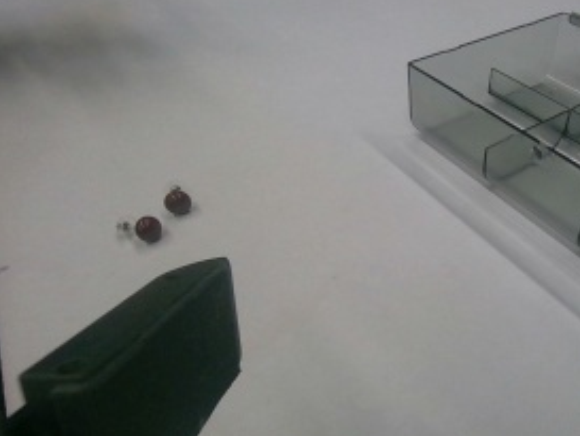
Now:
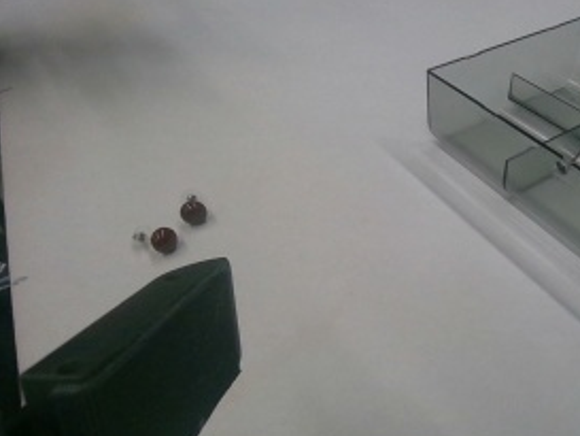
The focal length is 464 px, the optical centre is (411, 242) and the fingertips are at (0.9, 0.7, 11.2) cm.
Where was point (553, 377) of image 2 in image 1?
[535, 356]
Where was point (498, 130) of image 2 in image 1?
[478, 121]
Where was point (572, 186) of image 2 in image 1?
[550, 172]
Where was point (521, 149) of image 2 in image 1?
[501, 137]
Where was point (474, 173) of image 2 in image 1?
[456, 163]
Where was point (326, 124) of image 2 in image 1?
[309, 118]
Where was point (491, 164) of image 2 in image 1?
[472, 154]
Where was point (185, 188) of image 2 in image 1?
[170, 179]
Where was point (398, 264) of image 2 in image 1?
[381, 250]
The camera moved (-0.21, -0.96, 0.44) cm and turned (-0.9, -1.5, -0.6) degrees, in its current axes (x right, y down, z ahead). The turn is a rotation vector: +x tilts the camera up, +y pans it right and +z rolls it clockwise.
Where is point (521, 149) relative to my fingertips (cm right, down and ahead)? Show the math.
In image 1: (501, 137)
Lens distortion: small
Corrected for the turn = (501, 137) rotated by (0.9, 1.5, 0.6) degrees = (515, 130)
Shift in y = 130 - 149 = -19 px
Pixels from centre = 130 - 242 = -112 px
Depth = (focal length × move down - pixels from centre × move ahead) / shift = (464 × (-0.96) - (-112) × 0.44) / (-19) = (-445.44 - (-49.28)) / (-19) = -396.16 / (-19) = 20.9 cm
Right of the camera = (x - centre x) × depth / focal length = (521 - 411) × 20.9 / 464 = 5.0 cm
Down from the camera = (y - centre y) × depth / focal length = (149 - 242) × 20.9 / 464 = -4.2 cm
Offset = (right, down, depth) - fingertips = (5.0, -4.2, 20.9) - (0.9, 0.7, 11.2) = (4.1, -4.9, 9.7) cm
Between the fingers? no
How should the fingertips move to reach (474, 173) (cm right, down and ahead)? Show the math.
In image 1: (456, 163)
Lens distortion: small
Corrected for the turn = (456, 163) rotated by (0.9, 1.5, 0.6) degrees = (469, 156)
Shift in y = 156 - 173 = -17 px
Pixels from centre = 156 - 242 = -86 px
Depth = (focal length × move down - pixels from centre × move ahead) / shift = (464 × (-0.96) - (-86) × 0.44) / (-17) = (-445.44 - (-37.84)) / (-17) = -407.6 / (-17) = 24.0 cm
Right of the camera = (x - centre x) × depth / focal length = (474 - 411) × 24.0 / 464 = 3.3 cm
Down from the camera = (y - centre y) × depth / focal length = (173 - 242) × 24.0 / 464 = -3.6 cm
Offset = (right, down, depth) - fingertips = (3.3, -3.6, 24.0) - (0.9, 0.7, 11.2) = (2.4, -4.3, 12.8) cm
Between the fingers? no
